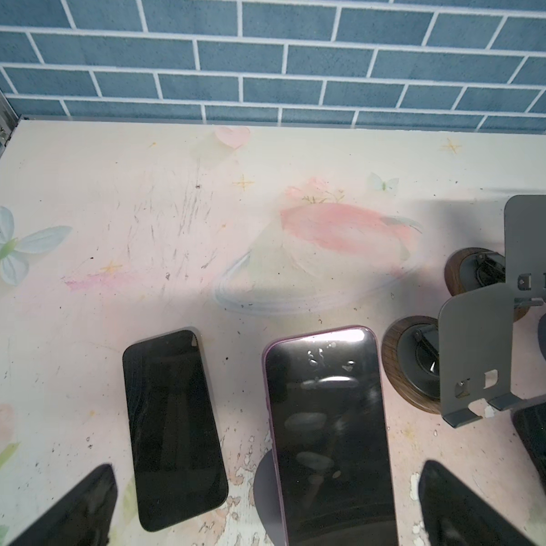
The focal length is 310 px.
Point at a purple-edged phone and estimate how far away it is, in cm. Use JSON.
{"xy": [327, 426], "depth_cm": 18.1}
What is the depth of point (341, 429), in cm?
18.3
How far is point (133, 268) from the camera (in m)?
0.353
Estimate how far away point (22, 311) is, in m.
0.324
